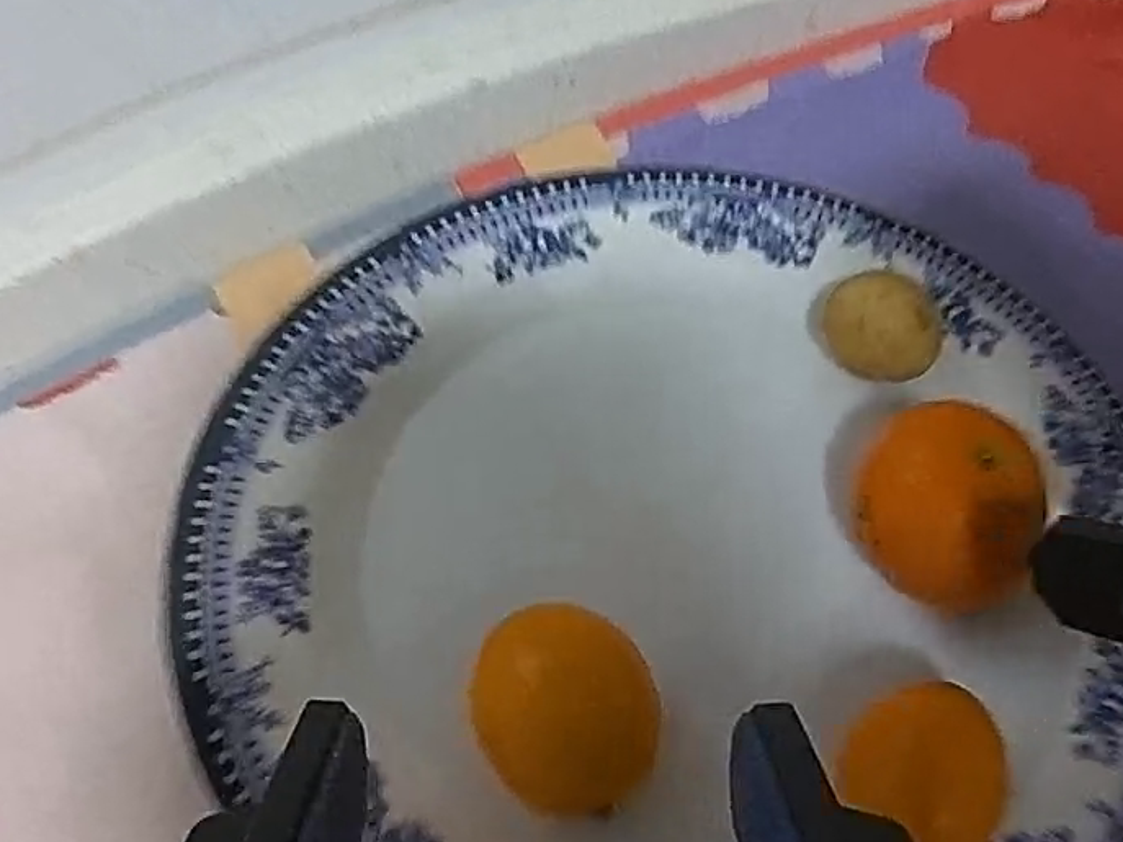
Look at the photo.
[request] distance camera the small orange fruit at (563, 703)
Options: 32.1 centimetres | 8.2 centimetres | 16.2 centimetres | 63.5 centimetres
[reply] 16.2 centimetres
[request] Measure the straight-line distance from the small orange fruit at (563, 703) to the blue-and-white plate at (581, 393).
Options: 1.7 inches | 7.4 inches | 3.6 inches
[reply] 3.6 inches
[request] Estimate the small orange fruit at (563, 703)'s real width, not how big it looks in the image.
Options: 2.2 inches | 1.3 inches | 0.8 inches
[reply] 1.3 inches
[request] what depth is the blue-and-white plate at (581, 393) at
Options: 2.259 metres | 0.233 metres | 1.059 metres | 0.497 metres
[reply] 0.233 metres
